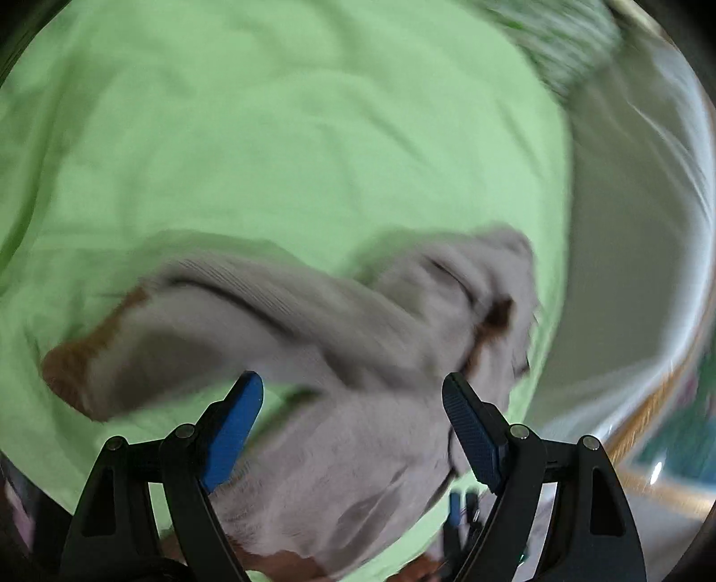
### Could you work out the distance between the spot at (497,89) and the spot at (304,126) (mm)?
246

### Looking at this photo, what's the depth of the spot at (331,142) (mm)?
176

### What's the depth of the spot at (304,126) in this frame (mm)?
160

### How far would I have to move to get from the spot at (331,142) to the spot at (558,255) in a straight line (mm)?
406

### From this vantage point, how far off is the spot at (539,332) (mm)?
412

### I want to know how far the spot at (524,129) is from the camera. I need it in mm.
252

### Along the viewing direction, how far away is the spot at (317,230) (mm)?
191

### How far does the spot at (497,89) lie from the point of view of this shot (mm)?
219

